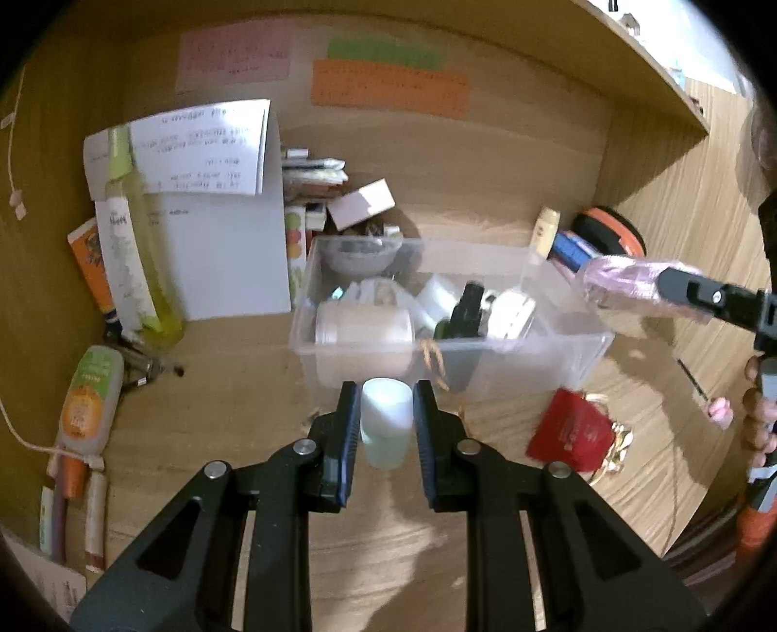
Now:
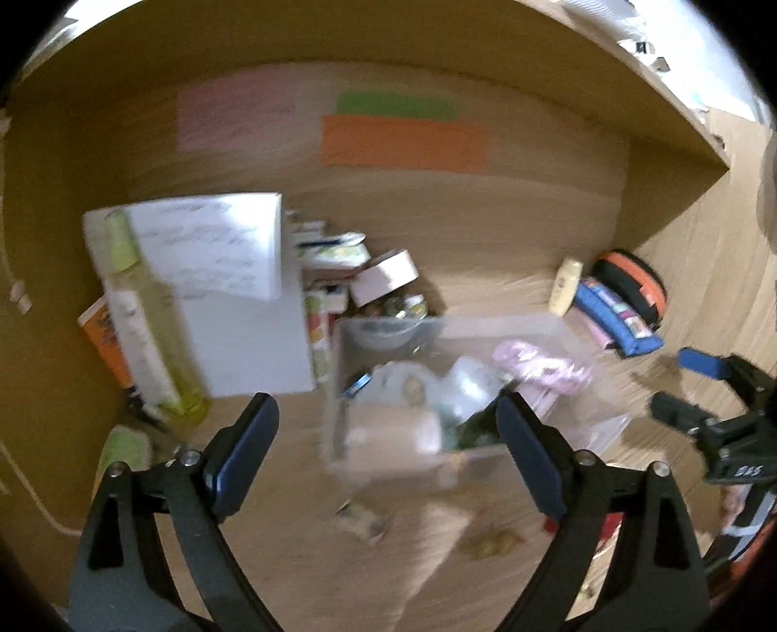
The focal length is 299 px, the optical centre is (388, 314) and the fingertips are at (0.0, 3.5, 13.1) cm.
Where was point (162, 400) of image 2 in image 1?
[140, 315]
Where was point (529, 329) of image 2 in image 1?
[505, 258]
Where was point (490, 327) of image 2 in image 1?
[466, 254]
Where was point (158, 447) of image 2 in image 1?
[130, 365]
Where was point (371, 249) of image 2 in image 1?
[353, 180]
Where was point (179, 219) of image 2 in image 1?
[176, 128]
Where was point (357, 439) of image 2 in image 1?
[328, 328]
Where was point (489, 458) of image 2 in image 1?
[463, 353]
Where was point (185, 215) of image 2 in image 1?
[182, 123]
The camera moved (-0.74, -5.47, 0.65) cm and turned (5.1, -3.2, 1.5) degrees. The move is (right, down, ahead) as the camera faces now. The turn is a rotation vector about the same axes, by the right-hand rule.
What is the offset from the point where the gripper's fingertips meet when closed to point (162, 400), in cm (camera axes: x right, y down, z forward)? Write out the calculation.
In image 1: (140, 315)
Lens distortion: too large to triangulate
Depth: about 22.2 cm
Right of the camera: about -22.2 cm
Down from the camera: about 8.5 cm
Offset = (right, down, depth) - fingertips = (-22.2, 8.5, 22.2) - (0.0, 3.5, 13.1) = (-22.2, 5.0, 9.1) cm
Would closing now pinch that exact spot? no
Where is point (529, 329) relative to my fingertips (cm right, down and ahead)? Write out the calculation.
In image 1: (505, 258)
Lens distortion: too large to triangulate
Depth: about 31.8 cm
Right of the camera: about 16.3 cm
Down from the camera: about 1.7 cm
Offset = (right, down, depth) - fingertips = (16.3, 1.7, 31.8) - (0.0, 3.5, 13.1) = (16.3, -1.8, 18.7) cm
Would closing now pinch that exact spot? no
